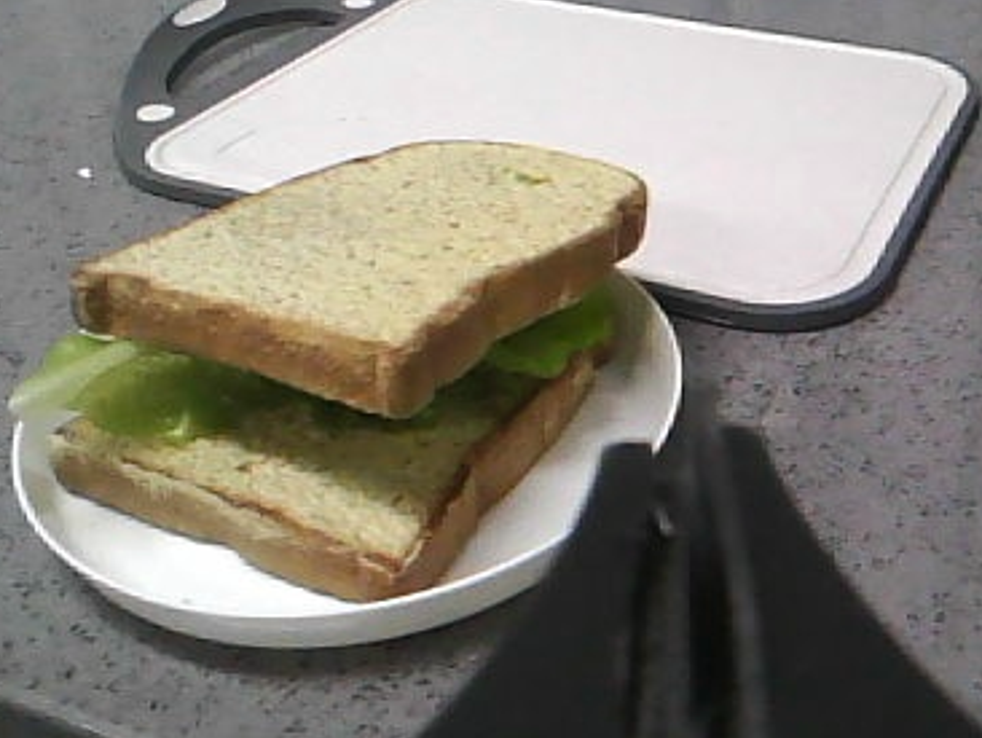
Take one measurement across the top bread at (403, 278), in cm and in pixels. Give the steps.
Real size ≈ 13.4 cm
Edges: (188, 354), (644, 194)
Size in the image = sqrt((644 - 188)^2 + (354 - 194)^2) = 483 px
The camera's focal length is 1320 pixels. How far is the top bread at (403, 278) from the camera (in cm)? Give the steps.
Distance = focal length * real size / size in the image = 1320 * 13.4 / 483 = 36.6 cm
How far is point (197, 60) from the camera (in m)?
0.628
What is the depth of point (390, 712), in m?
0.301
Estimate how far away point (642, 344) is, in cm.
40.2
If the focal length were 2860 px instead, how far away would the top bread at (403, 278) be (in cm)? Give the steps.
Distance = focal length * real size / size in the image = 2860 * 13.4 / 483 = 79.3 cm
